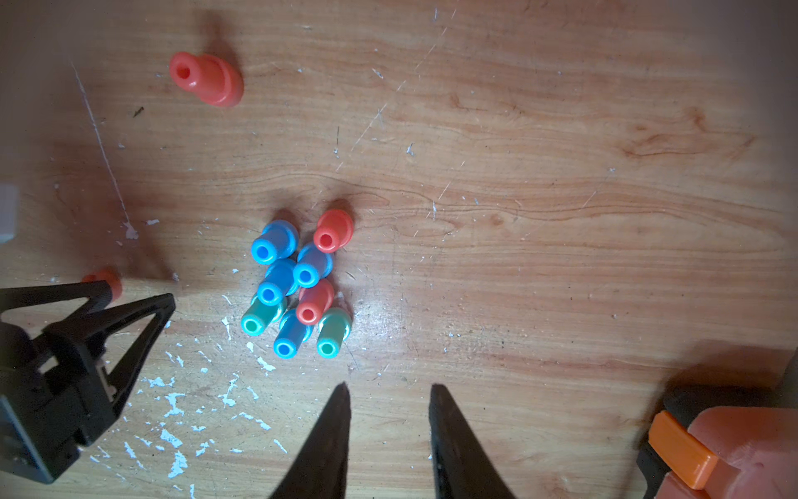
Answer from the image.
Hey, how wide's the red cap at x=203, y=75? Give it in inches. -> I'd put it at 1.0in.
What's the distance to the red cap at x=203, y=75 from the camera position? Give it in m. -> Estimated at 0.154m.
